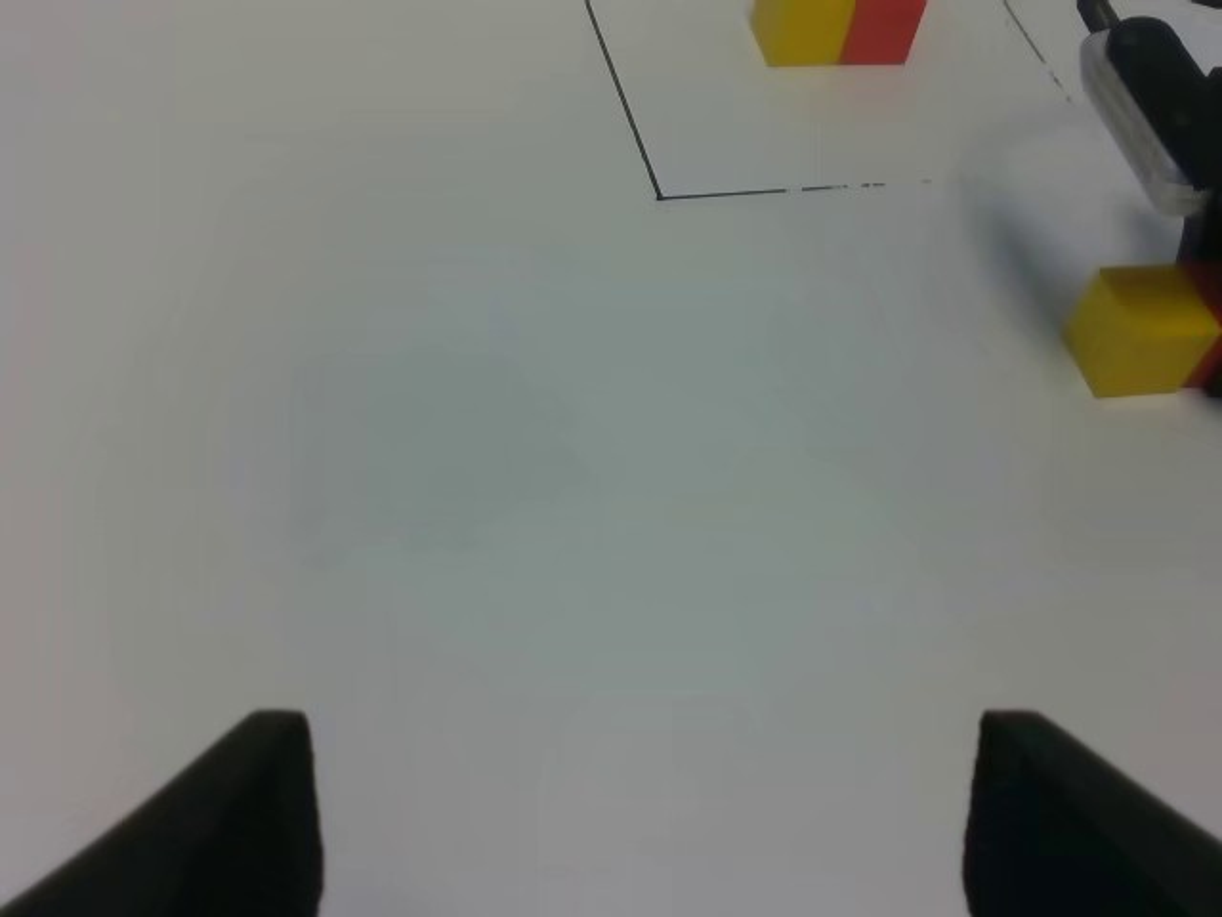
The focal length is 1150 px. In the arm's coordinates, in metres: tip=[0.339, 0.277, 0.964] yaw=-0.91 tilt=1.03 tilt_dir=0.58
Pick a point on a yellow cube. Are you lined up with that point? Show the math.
Yellow cube: pixel (1138, 333)
Where the gripper would land if lowered vertically: below the image
Offset right in the image: about 0.225 m
Offset up in the image: about 0.253 m
Image right, in the arm's axes = (cos(yaw), sin(yaw)) = (cos(-0.91), sin(-0.91)) = (0.614, -0.790)
Image up, in the arm's axes = (-sin(yaw), cos(yaw)) = (0.790, 0.614)
Move = offset right * image right + offset up * image up = 0.225 * (0.614, -0.790) + 0.253 * (0.790, 0.614) = (0.338, -0.022) m
Goal = tip + move = (0.339, 0.277) + (0.338, -0.022) = (0.677, 0.255) m
Length of the move = sqrt(0.338^2 + (-0.022)^2) = 0.339 m
Lined up (within 0.02 m)? 0.339 >= 0.02, so no
